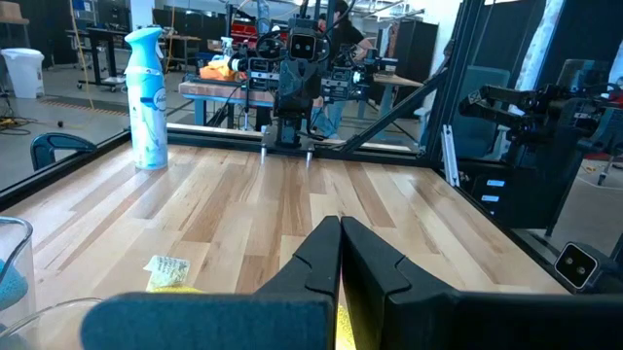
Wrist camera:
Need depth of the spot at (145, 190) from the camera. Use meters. 0.511 meters
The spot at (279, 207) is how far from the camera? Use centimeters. 50.9 centimeters
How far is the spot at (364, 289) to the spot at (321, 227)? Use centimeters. 2.5 centimeters
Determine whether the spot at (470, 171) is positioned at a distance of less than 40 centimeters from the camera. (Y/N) N
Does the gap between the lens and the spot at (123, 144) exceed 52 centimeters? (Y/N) Y
